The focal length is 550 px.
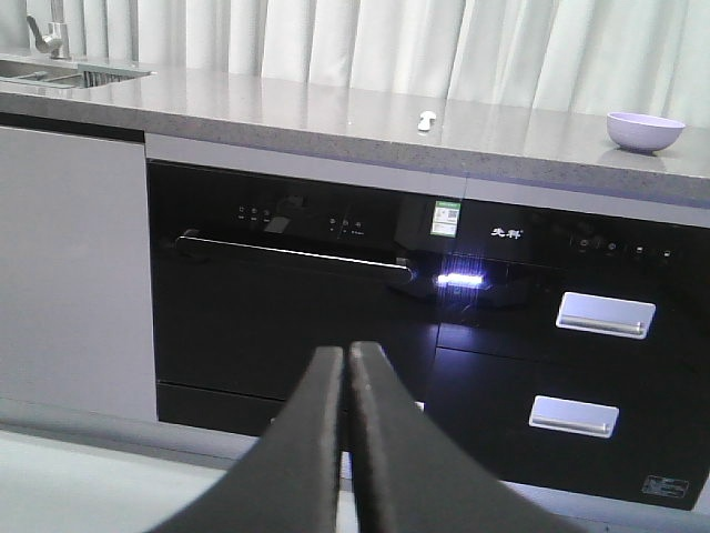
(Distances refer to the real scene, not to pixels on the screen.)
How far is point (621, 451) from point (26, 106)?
134.7 cm

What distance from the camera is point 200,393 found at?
121.5 centimetres

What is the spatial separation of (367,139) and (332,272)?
0.860 ft

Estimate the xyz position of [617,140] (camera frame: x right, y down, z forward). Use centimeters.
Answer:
(52.0, -19.3, 104.3)

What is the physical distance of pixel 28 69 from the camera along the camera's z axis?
139.2 centimetres

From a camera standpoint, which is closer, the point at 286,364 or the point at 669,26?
the point at 286,364

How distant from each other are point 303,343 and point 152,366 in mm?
343

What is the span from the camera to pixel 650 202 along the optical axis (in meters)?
0.94

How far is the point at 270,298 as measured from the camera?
1.10 meters

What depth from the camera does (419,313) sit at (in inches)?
42.44

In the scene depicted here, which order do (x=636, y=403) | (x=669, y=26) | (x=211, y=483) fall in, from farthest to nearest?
1. (x=669, y=26)
2. (x=211, y=483)
3. (x=636, y=403)

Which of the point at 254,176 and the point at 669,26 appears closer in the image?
the point at 254,176

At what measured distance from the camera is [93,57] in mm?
1612

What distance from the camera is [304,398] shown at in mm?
93

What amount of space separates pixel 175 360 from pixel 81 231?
328 millimetres

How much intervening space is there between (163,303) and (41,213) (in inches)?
11.42

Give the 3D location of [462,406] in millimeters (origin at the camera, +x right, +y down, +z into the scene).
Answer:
(253, 340, 1151)

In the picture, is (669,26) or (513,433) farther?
(669,26)

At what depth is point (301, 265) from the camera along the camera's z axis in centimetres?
104.8

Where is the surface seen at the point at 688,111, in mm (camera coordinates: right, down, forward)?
(915, -346, 1461)

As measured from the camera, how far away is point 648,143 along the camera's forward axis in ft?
3.30

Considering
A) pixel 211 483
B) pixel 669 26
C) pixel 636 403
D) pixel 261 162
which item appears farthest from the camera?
pixel 669 26

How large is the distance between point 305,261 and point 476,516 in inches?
38.74
